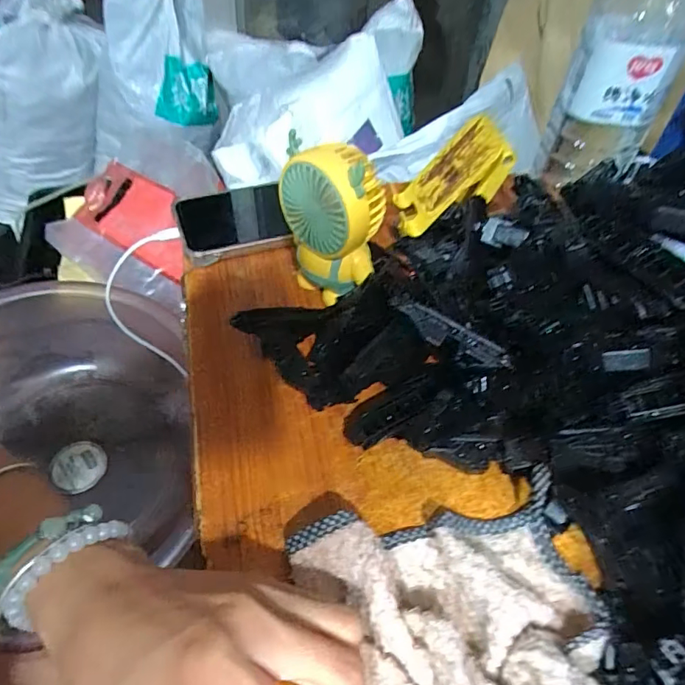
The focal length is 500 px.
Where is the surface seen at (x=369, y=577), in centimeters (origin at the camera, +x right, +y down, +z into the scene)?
(1.2, 10.2, 21.6)

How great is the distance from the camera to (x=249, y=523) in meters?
0.256

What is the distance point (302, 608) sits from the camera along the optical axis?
194 mm

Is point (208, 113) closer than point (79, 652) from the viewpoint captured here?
No

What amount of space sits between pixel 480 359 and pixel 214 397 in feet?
0.534

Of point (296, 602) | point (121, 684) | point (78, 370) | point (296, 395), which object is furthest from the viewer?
point (78, 370)

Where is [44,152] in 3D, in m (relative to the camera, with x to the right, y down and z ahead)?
(-0.652, -0.415, 1.080)

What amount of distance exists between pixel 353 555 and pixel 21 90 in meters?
1.192

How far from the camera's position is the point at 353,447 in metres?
0.289

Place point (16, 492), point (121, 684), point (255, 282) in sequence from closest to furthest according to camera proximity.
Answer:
1. point (121, 684)
2. point (16, 492)
3. point (255, 282)

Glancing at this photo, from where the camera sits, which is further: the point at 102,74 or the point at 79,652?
the point at 102,74

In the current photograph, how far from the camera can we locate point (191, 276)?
0.378 meters

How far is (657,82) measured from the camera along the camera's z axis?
0.344 metres

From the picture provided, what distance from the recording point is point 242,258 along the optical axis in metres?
0.395

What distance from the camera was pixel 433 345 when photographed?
29.9 centimetres

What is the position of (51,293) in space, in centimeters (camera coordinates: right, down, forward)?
(-33.9, -5.7, 57.2)

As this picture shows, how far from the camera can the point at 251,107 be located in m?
0.673

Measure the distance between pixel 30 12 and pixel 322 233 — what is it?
3.719 feet

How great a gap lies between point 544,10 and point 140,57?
70.6 centimetres

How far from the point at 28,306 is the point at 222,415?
0.419m

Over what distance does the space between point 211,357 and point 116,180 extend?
2.363 feet

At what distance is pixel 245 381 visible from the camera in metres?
0.318
